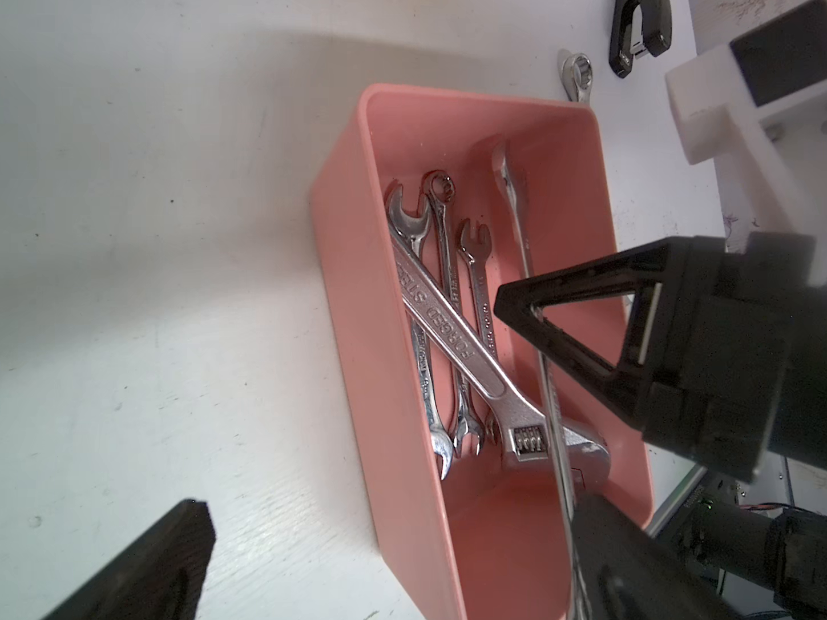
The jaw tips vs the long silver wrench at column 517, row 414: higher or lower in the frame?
Lower.
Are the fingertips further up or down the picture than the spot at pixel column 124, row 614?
Up.
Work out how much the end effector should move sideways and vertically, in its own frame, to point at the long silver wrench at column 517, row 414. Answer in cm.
Right by 8 centimetres, down by 8 centimetres.
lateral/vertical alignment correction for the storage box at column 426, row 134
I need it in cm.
Right by 2 centimetres, up by 7 centimetres.
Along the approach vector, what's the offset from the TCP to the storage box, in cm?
15 centimetres.
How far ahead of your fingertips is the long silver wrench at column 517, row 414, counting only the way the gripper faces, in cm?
12 centimetres.
